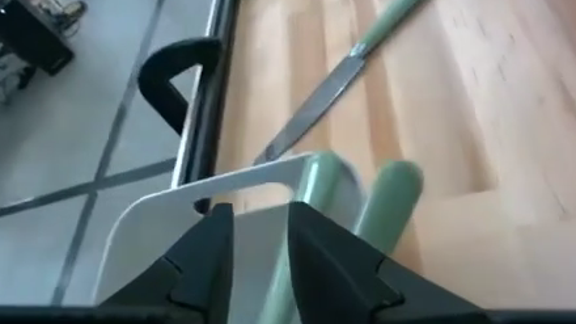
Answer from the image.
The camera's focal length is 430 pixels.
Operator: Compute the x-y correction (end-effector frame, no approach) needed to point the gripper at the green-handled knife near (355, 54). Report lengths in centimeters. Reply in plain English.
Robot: The offset is 8.9 cm right and 1.2 cm up.
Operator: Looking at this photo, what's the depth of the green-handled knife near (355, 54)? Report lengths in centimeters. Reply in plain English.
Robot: That's 32.8 cm.
